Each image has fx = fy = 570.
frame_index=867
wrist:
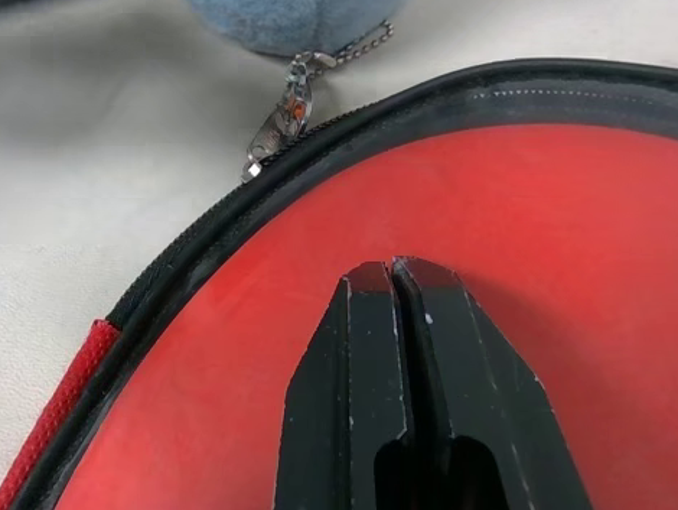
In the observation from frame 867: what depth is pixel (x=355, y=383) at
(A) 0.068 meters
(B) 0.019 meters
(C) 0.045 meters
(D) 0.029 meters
A
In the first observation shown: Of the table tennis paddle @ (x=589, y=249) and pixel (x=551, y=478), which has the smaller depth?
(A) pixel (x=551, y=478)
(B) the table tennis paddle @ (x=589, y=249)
A
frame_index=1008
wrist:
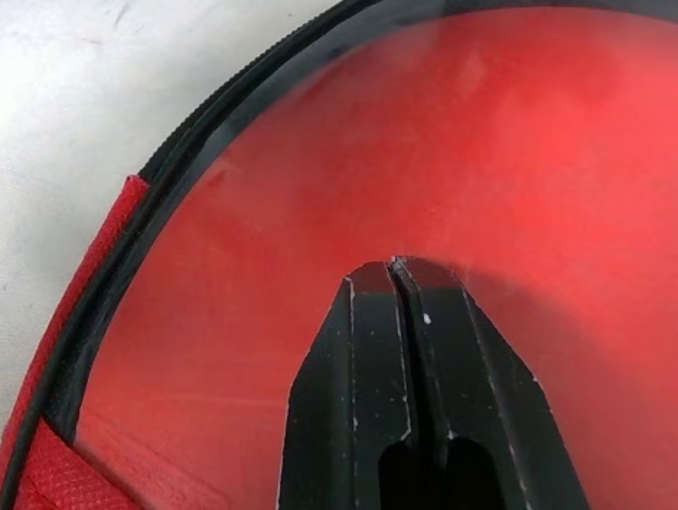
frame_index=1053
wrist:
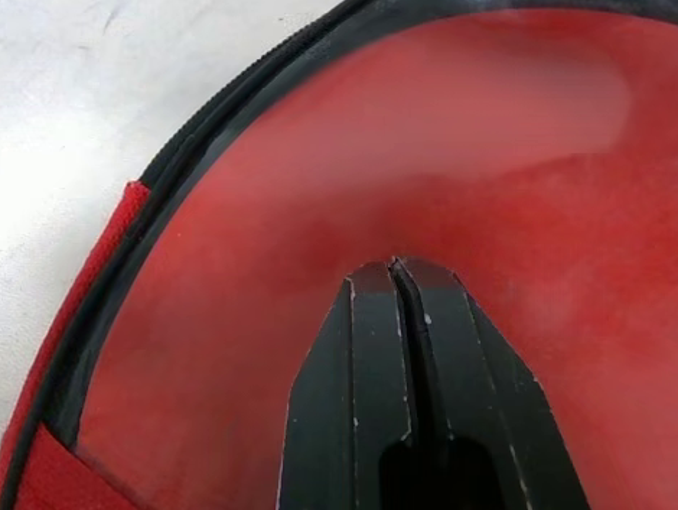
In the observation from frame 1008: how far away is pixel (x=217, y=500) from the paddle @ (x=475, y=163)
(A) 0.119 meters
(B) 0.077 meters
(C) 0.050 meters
B
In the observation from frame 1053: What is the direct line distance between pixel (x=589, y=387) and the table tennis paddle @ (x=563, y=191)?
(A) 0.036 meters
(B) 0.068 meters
A
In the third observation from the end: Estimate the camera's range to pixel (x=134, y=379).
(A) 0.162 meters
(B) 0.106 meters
B
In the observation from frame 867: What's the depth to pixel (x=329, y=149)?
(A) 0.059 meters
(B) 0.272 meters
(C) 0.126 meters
C
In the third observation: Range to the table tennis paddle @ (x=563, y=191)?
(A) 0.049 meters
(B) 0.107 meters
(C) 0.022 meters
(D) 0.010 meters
B
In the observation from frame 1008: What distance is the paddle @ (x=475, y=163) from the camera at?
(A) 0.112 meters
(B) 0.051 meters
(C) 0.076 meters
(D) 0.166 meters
A
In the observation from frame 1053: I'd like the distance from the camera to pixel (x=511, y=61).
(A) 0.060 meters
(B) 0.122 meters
B
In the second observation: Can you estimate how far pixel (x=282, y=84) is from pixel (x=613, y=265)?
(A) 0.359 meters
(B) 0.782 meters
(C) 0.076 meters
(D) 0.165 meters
C
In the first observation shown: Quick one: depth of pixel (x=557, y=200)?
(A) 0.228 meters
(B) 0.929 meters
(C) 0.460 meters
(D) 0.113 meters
D
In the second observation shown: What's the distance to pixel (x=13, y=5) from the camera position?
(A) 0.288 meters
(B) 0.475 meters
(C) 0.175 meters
C
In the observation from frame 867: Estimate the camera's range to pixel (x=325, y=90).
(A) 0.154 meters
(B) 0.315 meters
A
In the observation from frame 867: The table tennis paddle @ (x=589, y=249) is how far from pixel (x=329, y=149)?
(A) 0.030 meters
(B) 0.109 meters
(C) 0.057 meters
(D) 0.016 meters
C
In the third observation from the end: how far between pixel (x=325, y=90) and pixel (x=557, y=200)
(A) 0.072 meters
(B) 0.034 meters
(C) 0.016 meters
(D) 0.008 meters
A
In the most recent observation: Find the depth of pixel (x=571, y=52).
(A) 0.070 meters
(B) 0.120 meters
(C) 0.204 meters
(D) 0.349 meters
B
